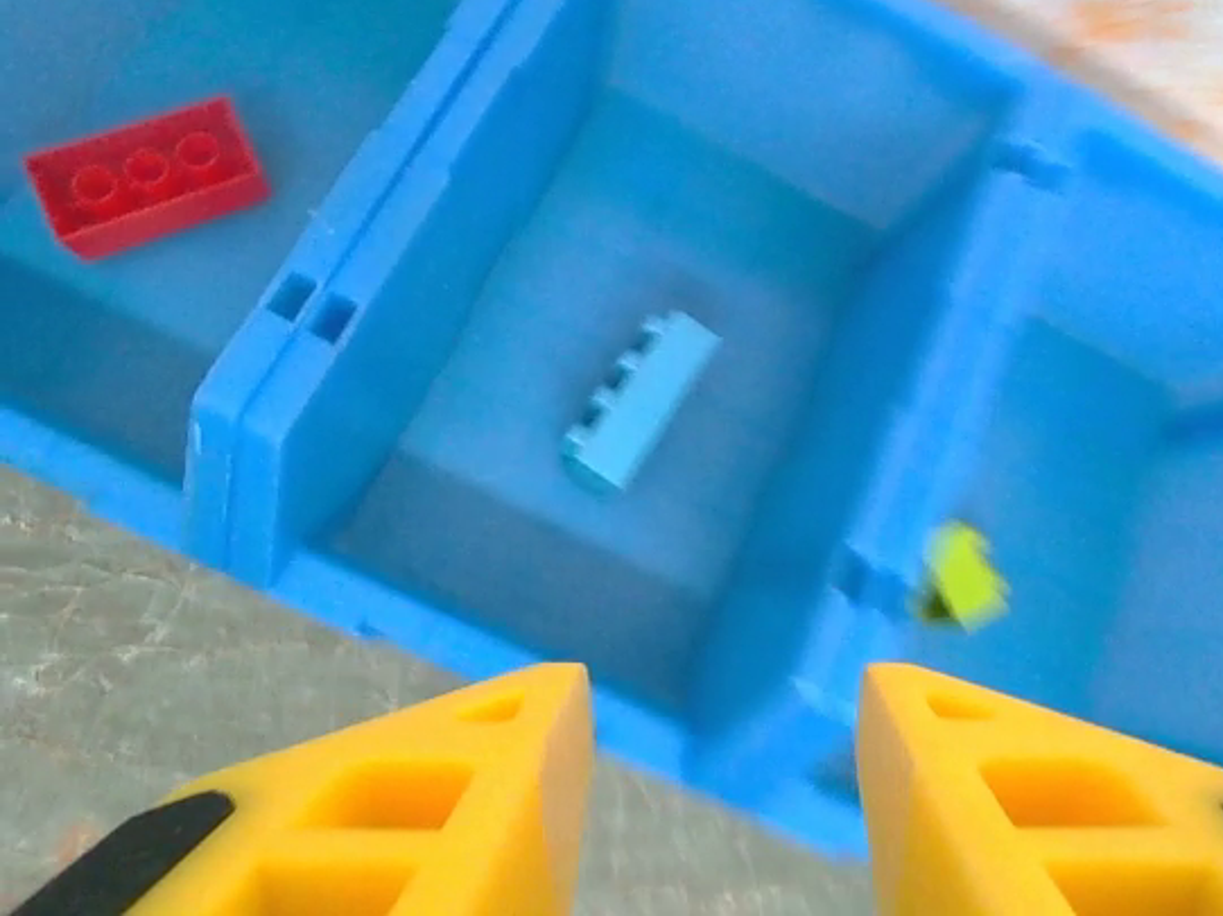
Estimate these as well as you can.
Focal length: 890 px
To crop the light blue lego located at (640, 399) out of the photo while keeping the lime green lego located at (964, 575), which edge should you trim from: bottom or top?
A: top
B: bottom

A

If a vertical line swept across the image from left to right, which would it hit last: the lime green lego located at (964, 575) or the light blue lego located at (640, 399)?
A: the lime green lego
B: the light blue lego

A

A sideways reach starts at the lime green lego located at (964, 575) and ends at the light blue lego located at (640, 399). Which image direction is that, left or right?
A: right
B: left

B

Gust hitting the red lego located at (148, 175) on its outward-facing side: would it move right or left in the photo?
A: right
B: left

A

